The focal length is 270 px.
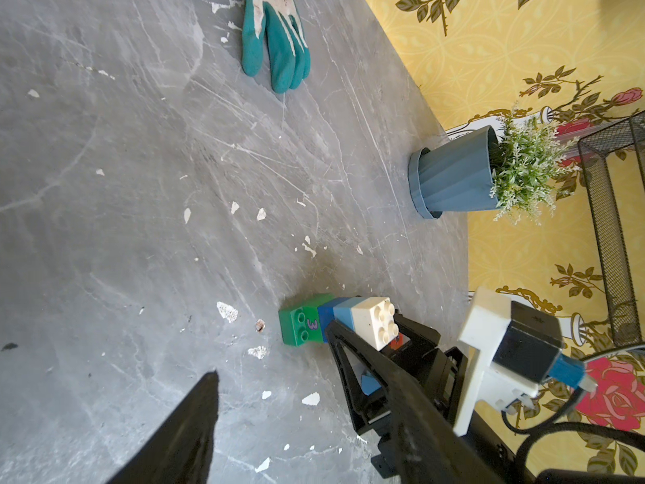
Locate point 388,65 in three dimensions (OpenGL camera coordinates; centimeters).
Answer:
(12.0, 30.7, -50.5)

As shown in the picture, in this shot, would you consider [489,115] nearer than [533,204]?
No

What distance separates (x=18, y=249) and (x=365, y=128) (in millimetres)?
406

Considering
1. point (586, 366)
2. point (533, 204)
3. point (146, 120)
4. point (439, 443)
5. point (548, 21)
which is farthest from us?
point (586, 366)

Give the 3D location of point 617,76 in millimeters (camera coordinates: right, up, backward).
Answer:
(593, 314, -590)

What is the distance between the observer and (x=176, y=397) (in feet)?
0.615

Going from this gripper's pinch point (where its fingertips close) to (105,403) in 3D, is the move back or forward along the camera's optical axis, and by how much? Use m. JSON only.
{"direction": "forward", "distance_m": 0.061}

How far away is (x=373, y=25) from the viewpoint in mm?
474

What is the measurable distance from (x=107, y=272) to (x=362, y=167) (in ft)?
1.093

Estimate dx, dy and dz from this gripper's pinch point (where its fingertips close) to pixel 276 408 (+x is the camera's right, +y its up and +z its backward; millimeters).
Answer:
(-35, -98, -157)

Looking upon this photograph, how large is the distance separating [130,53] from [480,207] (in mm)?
514

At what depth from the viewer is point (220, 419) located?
8.29 inches

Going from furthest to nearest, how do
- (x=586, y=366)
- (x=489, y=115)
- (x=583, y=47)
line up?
(x=489, y=115), (x=586, y=366), (x=583, y=47)

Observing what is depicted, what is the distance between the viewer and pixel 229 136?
23.7cm

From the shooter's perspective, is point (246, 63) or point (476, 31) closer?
point (246, 63)

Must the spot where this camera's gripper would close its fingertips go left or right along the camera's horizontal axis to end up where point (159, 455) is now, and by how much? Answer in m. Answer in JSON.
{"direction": "left", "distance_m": 0.028}

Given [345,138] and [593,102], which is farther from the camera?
[593,102]

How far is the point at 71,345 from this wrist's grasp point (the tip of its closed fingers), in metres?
0.147

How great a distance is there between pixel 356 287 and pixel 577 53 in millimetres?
623

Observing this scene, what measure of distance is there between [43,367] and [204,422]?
0.130m

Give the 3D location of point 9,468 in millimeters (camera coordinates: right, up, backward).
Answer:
(-159, -107, -126)

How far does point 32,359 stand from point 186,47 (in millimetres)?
229

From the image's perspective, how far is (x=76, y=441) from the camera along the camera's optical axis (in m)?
0.145

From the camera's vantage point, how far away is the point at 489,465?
234 millimetres

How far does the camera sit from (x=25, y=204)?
0.135 m

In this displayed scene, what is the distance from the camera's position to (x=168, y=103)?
197 millimetres

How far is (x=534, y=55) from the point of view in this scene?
0.564 m
